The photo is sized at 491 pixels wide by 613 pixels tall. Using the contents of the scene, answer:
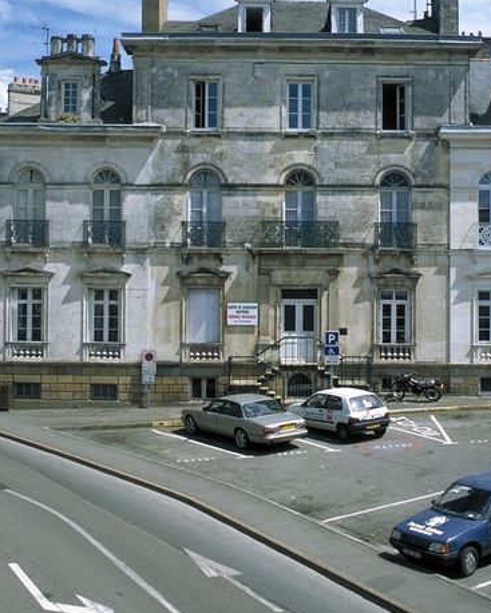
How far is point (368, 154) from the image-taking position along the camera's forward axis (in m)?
29.8

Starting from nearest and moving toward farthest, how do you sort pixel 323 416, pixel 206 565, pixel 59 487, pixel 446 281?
pixel 206 565
pixel 59 487
pixel 323 416
pixel 446 281

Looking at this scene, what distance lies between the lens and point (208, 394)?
30.2 meters

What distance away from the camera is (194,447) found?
23473 mm

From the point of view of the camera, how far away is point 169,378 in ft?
98.7

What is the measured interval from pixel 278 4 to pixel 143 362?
15148 millimetres

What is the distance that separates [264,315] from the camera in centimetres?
2985

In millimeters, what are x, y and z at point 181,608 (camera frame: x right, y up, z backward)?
(-848, -4000, -11291)

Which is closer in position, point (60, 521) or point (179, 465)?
point (60, 521)

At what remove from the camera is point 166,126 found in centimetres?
3002

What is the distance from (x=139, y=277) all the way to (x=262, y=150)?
20.8ft

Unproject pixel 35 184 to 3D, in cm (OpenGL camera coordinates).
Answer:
(-764, 446, -3059)

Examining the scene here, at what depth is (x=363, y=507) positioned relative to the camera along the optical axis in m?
17.3

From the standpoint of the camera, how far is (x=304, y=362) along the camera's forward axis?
98.0 feet

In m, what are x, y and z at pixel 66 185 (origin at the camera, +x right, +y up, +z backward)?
(-6.47, 4.38, -30.30)

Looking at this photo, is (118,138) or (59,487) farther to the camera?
(118,138)

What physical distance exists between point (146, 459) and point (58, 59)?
1628 centimetres

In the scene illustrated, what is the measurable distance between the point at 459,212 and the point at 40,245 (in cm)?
1512

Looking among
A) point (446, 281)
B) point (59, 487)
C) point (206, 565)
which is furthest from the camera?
point (446, 281)

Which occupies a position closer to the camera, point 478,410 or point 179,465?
point 179,465

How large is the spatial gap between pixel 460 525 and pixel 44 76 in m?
23.6

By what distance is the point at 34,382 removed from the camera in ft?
99.9

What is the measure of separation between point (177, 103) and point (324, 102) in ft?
17.4
